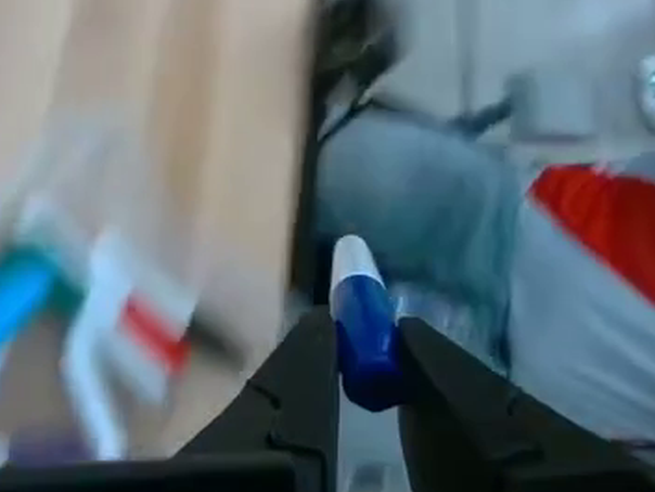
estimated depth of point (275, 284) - 31.8 cm
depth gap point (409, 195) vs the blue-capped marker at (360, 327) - 63.3 cm
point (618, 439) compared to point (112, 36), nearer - point (112, 36)
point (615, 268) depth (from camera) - 68.3 cm
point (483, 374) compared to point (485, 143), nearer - point (483, 374)
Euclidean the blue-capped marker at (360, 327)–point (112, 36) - 21.6 cm
